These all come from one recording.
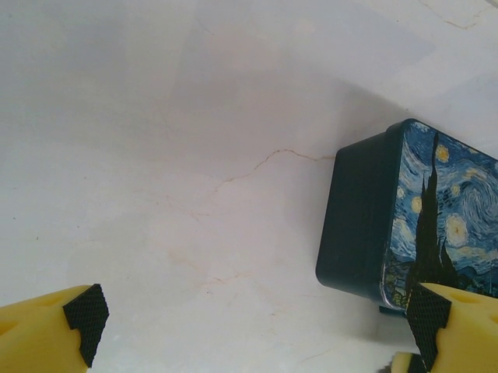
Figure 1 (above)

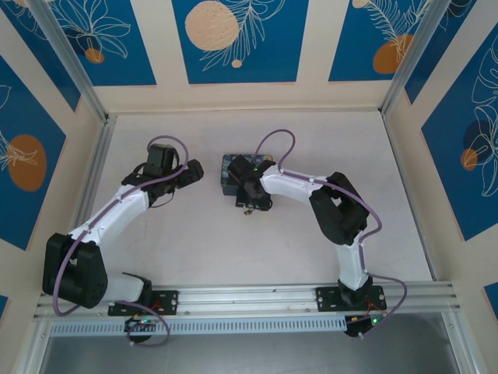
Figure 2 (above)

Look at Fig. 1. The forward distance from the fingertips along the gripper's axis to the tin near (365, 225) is 108 mm.
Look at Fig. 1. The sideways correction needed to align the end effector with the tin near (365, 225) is 78 mm to the right.
